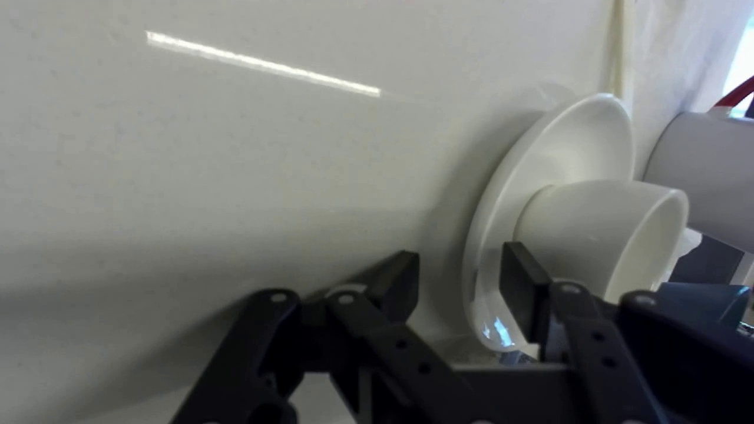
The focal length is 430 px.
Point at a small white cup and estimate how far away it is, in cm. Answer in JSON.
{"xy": [601, 227], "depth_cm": 15.6}
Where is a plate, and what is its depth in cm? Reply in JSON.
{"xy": [574, 148], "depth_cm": 18.7}
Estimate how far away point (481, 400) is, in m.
0.076
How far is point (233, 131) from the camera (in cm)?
10.3
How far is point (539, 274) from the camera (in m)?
0.139
